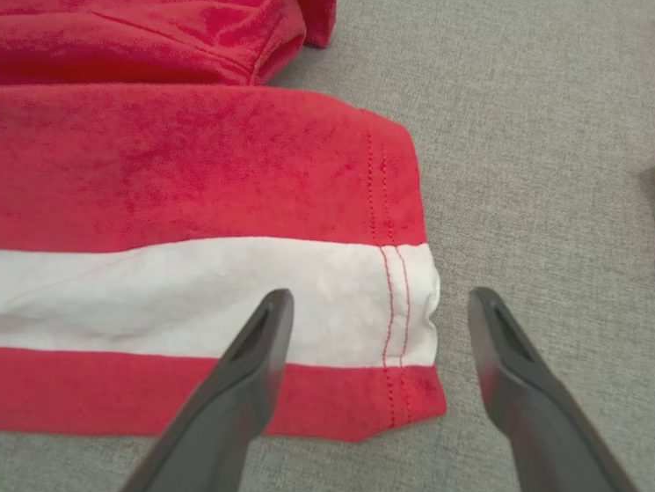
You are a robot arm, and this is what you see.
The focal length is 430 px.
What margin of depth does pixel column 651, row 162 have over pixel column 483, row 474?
My estimate is 5.3 centimeters.
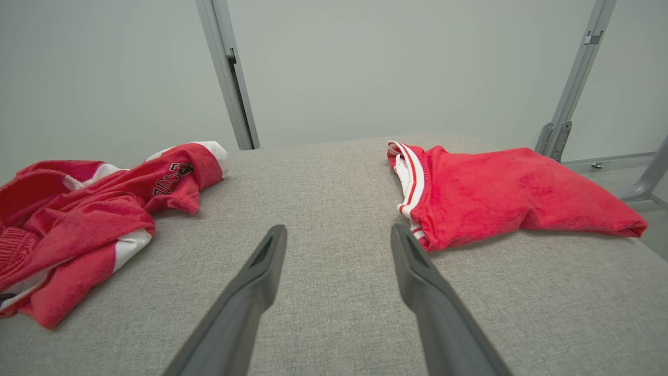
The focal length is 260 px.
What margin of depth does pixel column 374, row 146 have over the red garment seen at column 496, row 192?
My estimate is 18.7 centimeters.
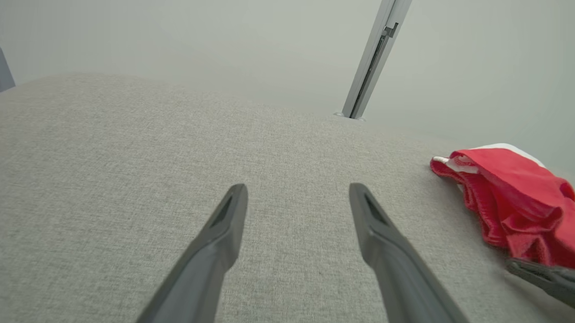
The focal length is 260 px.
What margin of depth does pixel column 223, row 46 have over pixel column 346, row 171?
My estimate is 40.2 centimeters.
